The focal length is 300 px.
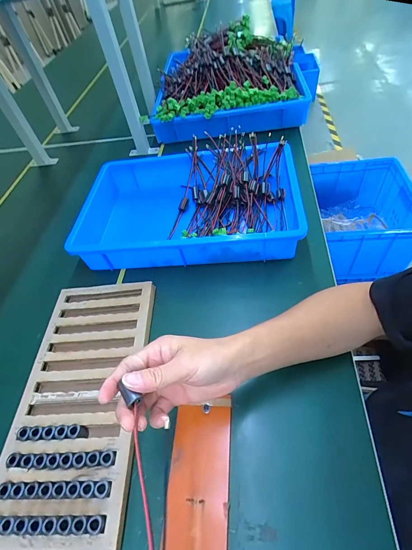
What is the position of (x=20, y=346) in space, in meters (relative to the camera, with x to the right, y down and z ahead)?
(-0.340, 0.131, 0.543)

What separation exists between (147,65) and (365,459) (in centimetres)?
93.8

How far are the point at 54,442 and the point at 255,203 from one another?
514 millimetres

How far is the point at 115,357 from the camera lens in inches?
18.04

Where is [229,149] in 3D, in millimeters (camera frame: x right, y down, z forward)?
(50, -264, 623)

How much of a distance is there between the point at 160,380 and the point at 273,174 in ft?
1.729

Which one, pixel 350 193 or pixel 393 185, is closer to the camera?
pixel 393 185

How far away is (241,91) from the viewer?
2.271ft

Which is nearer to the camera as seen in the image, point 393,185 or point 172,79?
point 172,79

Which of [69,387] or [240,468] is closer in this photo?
[240,468]

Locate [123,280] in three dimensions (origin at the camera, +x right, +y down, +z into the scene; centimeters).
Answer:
(-16.3, 1.1, 58.6)

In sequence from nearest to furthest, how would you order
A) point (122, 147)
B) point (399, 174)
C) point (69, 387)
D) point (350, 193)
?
point (69, 387)
point (122, 147)
point (399, 174)
point (350, 193)

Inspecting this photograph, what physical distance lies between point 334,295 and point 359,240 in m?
0.611

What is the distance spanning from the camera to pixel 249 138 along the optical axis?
2.009ft

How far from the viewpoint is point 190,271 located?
55.8cm

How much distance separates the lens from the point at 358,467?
0.348m

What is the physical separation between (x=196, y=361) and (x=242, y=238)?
9.53 inches

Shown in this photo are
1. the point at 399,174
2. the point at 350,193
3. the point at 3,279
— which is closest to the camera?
the point at 3,279

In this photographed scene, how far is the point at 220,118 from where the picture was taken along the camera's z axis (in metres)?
0.732

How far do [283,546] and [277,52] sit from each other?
3.070 feet

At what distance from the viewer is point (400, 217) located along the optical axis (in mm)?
1009

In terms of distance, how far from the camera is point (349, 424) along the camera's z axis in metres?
0.373

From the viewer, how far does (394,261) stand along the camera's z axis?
3.225ft
